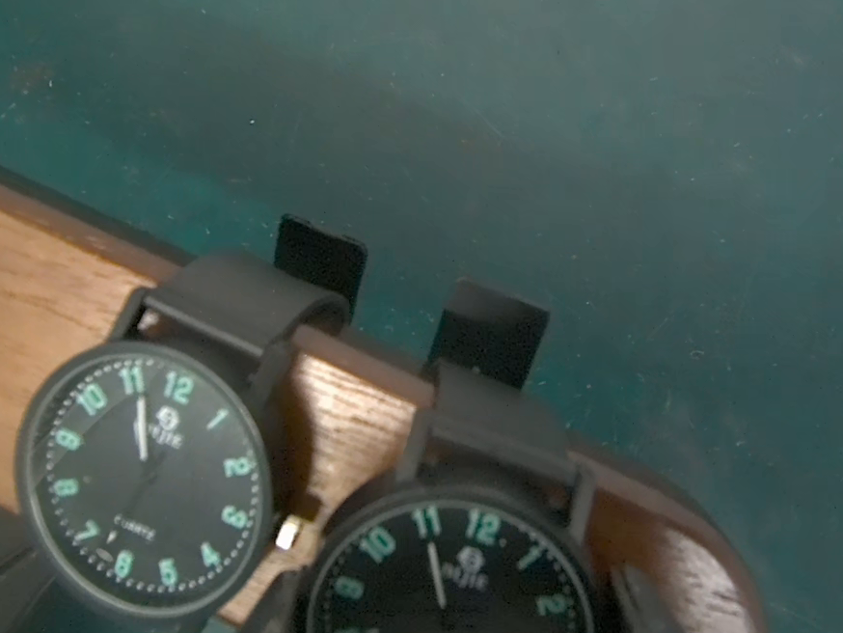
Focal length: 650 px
If the wrist rolled 180 degrees so the camera is upside down, would the black round-dialled wristwatch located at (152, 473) show up to the right or left of the watch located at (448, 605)?
Answer: Right
Using only one horizontal arrow key, which one, left or right, walks a crosshair from the black round-dialled wristwatch onto the watch?
Answer: Right
